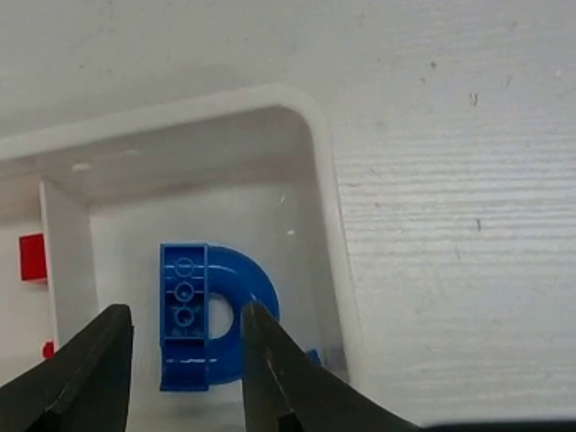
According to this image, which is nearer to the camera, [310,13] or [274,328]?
[274,328]

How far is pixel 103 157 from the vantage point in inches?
7.20

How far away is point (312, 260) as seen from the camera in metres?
0.215

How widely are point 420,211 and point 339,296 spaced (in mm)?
75

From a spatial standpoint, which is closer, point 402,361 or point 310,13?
point 402,361

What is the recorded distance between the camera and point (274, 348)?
0.359 ft

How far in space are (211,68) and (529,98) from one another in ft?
0.373

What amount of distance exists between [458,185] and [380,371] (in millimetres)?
69

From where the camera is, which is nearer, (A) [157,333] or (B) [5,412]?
(B) [5,412]

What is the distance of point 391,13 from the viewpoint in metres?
0.237

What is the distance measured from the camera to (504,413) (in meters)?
0.213

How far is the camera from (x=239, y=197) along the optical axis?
0.226 metres

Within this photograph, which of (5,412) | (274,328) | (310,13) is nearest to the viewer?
(5,412)

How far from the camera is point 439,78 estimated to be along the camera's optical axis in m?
0.232

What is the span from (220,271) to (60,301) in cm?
5.2

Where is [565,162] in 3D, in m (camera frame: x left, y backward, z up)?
(-0.093, -0.224, 0.018)

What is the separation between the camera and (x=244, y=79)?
0.779 ft

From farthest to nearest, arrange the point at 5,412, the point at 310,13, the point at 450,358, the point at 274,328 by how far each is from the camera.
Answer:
the point at 310,13 > the point at 450,358 > the point at 274,328 > the point at 5,412

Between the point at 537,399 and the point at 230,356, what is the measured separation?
0.101m

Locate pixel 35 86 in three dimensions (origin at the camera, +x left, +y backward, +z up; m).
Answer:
(0.102, -0.244, 0.053)

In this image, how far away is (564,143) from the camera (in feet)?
0.740

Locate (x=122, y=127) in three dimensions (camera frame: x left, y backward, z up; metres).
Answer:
(0.046, -0.172, 0.025)

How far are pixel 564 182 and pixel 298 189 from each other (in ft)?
0.292
